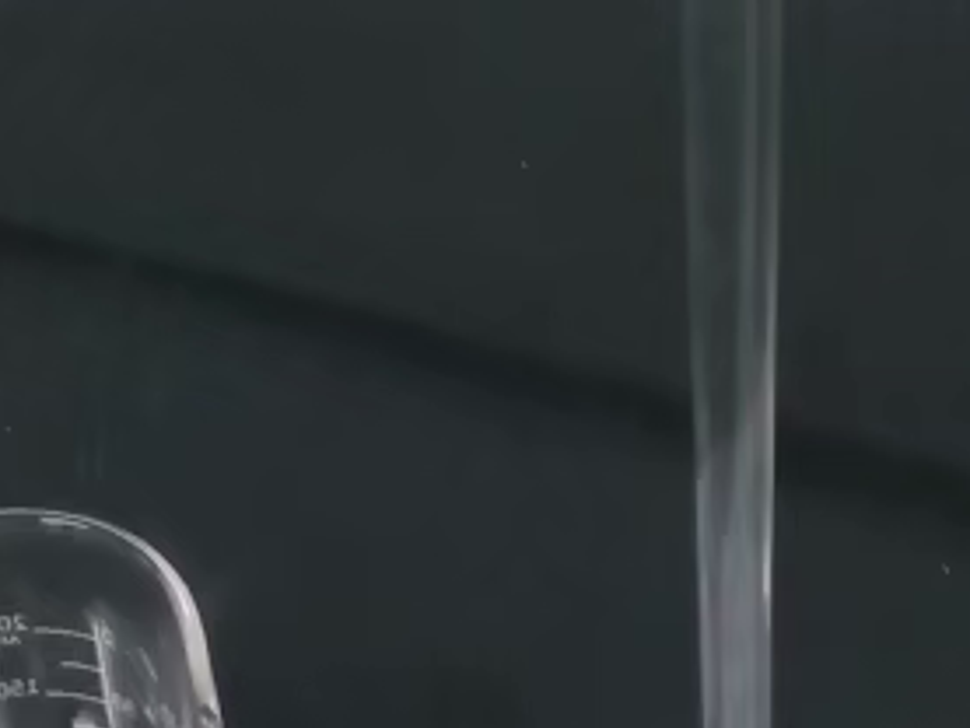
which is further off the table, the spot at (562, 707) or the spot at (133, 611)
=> The spot at (133, 611).
